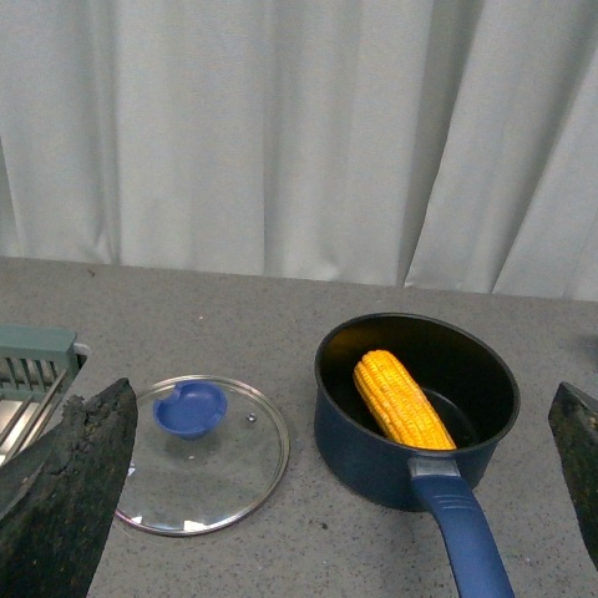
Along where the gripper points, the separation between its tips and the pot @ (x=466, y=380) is 295 millimeters.
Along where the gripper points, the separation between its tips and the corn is 242 millimeters.
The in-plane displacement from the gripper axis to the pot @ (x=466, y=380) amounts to 155 millimeters to the right and 230 millimeters down.
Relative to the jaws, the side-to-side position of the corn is 80 millimeters to the right.
